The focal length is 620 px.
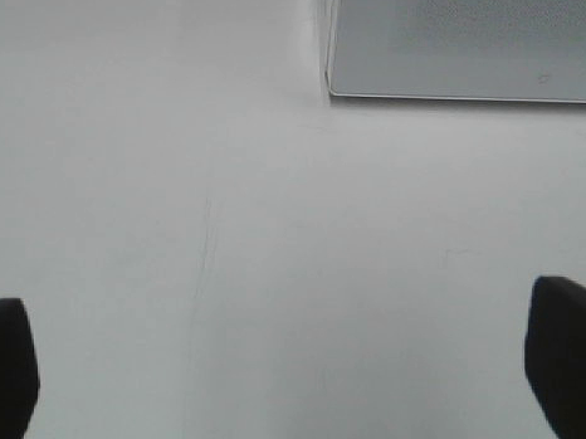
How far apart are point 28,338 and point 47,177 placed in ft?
1.261

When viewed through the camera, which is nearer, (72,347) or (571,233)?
(72,347)

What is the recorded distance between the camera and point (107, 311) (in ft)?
1.324

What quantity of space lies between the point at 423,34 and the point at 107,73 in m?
0.283

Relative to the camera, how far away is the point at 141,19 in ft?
2.010

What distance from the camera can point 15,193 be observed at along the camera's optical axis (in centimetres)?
46.5

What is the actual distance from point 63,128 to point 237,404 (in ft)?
0.919

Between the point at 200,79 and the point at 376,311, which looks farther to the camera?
the point at 200,79

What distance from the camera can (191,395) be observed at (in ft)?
1.211

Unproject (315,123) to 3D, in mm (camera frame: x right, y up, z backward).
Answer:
(19, 81, -519)

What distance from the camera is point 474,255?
0.436 metres

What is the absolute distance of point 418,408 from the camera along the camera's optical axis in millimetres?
368

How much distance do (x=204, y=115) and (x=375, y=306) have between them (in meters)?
0.226

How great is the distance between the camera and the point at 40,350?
0.385 metres

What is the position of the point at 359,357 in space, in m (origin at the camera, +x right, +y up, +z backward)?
(0.040, -0.084, -0.386)

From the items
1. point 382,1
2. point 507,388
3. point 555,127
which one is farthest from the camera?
point 555,127

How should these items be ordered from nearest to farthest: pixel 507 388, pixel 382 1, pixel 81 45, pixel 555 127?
1. pixel 507 388
2. pixel 382 1
3. pixel 555 127
4. pixel 81 45

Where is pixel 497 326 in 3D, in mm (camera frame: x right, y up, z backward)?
(129, -67, -402)

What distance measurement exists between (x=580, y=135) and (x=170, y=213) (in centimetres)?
33.6

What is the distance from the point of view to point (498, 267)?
1.410ft

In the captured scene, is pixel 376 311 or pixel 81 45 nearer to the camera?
pixel 376 311

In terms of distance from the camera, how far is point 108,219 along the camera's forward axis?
0.451 metres

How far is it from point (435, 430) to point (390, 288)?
94mm
